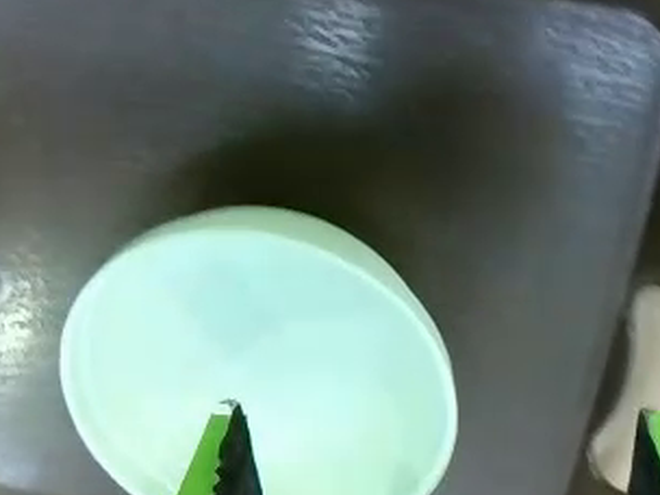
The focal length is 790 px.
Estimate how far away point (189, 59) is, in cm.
22.5
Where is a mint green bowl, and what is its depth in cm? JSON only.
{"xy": [259, 372], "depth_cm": 22.0}
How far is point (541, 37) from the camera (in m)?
0.221
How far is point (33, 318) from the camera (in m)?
0.269
